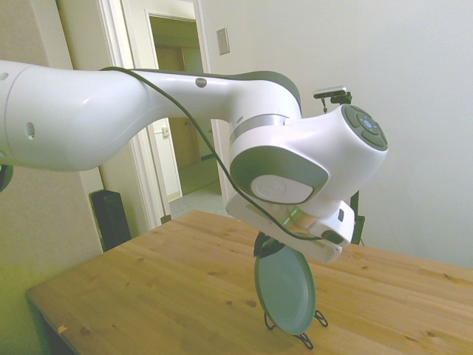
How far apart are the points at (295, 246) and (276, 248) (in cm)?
4.6
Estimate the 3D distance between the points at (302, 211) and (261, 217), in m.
0.096
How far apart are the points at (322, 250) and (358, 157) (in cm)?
20.8
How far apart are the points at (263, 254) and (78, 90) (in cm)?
40.4
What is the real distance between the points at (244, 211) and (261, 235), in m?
0.066
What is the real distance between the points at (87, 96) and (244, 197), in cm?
25.5
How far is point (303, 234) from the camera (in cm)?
46.2
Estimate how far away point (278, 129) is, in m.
0.313
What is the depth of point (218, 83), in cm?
37.8
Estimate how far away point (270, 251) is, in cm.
53.4
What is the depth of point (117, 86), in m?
0.314
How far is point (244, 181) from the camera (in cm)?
32.4
